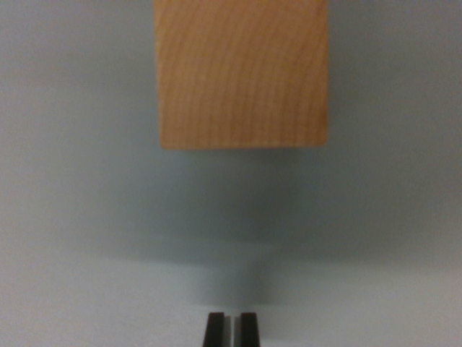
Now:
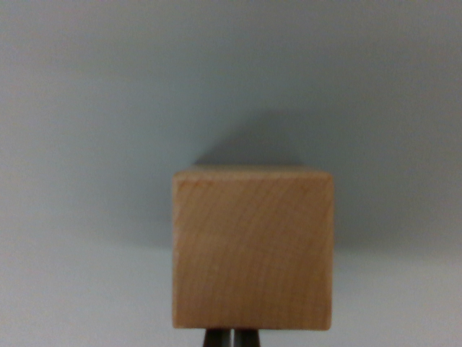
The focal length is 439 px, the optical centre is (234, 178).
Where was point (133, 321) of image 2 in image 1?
[117, 184]
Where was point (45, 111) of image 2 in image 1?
out of view
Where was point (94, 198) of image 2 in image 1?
[74, 52]
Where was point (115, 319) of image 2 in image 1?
[97, 183]
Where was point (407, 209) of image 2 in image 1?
[401, 62]
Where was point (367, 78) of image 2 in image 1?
out of view
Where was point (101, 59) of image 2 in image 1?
out of view
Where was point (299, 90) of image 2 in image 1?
out of view
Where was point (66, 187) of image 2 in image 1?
[44, 41]
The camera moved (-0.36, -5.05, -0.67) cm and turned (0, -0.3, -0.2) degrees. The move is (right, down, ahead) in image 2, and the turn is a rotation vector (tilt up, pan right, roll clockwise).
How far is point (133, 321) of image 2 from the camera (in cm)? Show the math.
Match in image 1: (117, 184)
Lens distortion: small
Without the rotation = (117, 184) rotated by (0, 0.3, 0.2) degrees = (119, 184)
Shift in y = 184 − 321 = -137 px
Pixels from centre = 184 − 178 = 6 px
Depth = (focal length × move down − pixels from centre × move ahead) / shift = (439 × (-5.05) − 6 × (-0.67)) / (-137) = (-2216.95 − (-4.02)) / (-137) = -2212.93 / (-137) = 16.2 cm
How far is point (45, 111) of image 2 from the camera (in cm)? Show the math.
Match in image 1: out of view, so can't triangulate
Depth ≈ 15.8 cm
